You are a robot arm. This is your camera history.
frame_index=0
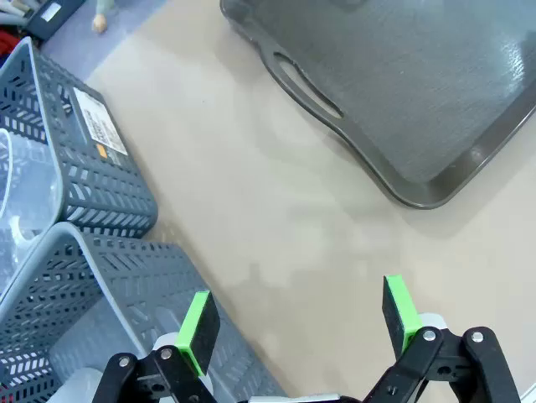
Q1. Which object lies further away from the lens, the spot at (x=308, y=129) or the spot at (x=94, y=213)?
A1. spot at (x=308, y=129)

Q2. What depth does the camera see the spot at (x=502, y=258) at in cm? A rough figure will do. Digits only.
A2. 20

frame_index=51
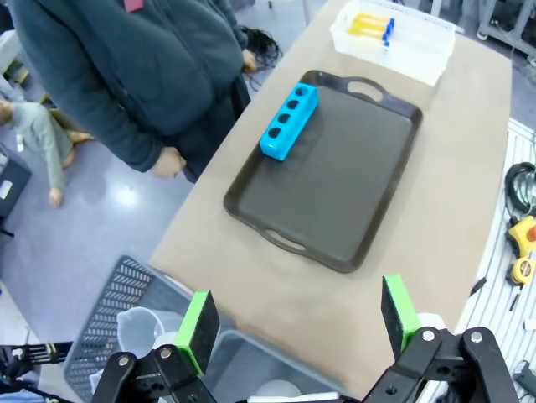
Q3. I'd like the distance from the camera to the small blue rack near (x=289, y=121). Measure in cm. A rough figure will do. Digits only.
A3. 58

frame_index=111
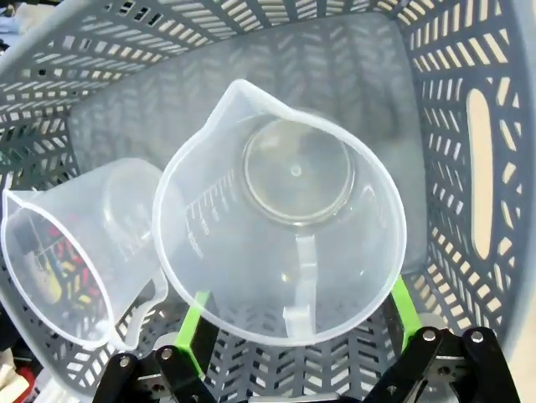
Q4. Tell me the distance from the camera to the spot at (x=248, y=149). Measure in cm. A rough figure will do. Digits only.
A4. 21

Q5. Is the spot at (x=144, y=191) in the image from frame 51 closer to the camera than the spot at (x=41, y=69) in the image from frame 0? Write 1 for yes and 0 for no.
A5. 0

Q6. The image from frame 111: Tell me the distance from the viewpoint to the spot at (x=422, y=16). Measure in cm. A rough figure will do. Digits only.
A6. 13

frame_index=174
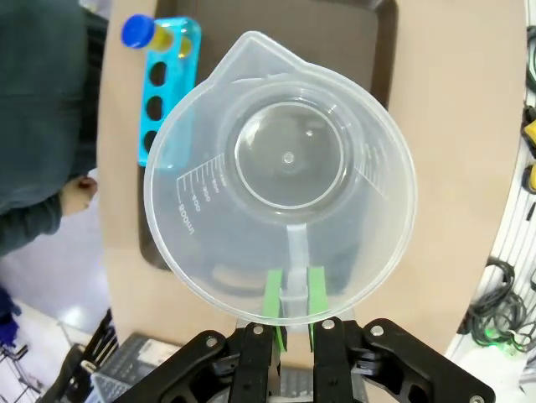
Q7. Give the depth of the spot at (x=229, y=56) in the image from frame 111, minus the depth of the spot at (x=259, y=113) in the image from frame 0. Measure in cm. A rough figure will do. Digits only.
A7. -7

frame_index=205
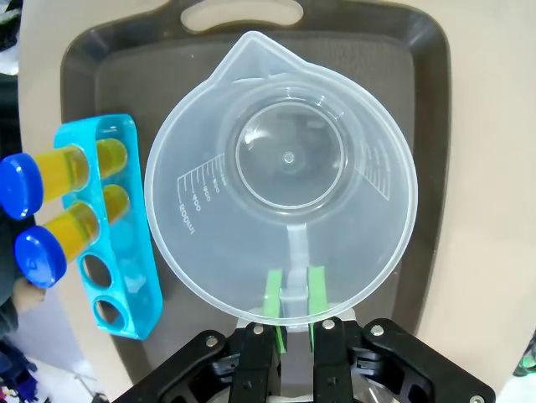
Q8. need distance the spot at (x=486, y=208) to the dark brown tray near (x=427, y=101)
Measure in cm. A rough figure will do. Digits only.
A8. 12

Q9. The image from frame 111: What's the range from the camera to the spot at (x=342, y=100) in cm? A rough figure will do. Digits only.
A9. 19

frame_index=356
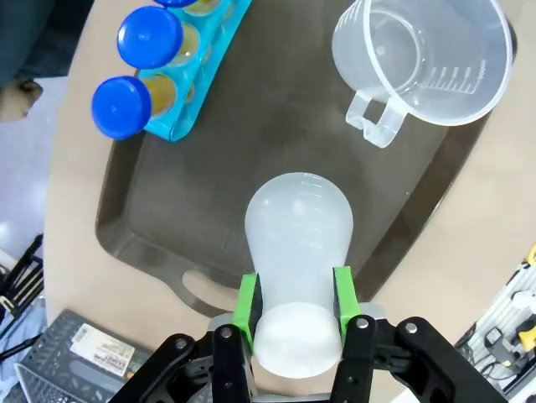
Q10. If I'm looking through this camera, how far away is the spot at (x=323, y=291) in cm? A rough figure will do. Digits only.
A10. 13

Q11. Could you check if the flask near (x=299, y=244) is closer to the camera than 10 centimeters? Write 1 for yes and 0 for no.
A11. 0

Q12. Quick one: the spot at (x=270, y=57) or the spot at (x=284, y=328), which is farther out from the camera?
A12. spot at (x=270, y=57)

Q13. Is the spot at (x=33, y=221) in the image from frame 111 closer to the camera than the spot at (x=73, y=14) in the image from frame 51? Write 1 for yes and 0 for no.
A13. 1

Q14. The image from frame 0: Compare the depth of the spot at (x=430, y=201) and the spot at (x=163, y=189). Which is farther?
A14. spot at (x=163, y=189)

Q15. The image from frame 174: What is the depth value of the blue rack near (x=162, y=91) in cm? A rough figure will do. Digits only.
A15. 30

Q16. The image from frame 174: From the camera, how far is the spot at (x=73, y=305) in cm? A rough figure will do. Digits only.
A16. 168

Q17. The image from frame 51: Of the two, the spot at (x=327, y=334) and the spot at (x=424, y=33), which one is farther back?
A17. spot at (x=424, y=33)

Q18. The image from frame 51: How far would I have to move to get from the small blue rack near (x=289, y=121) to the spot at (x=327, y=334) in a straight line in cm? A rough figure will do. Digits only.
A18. 40

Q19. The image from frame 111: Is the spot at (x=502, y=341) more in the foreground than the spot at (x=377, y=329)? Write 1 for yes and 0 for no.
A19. 1

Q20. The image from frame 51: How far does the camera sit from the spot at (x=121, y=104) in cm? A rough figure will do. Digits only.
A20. 58

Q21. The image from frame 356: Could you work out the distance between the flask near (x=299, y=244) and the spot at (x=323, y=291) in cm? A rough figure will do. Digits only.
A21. 4

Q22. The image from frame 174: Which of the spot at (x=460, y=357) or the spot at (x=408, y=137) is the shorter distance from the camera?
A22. spot at (x=408, y=137)

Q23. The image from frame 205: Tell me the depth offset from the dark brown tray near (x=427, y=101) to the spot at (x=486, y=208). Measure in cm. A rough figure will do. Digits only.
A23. 3

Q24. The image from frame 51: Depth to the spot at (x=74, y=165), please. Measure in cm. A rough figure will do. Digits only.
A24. 197

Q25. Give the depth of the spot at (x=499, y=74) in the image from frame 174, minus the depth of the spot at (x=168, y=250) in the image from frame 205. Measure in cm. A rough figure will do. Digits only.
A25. 19

